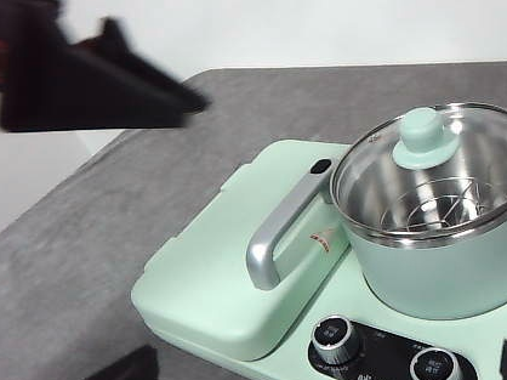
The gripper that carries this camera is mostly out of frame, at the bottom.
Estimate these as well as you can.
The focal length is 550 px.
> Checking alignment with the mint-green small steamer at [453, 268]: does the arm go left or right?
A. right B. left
A
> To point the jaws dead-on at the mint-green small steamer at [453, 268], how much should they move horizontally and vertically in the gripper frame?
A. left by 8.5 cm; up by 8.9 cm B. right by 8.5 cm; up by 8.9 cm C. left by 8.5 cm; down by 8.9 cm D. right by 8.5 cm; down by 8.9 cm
D
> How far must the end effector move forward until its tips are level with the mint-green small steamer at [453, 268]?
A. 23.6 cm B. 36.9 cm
A
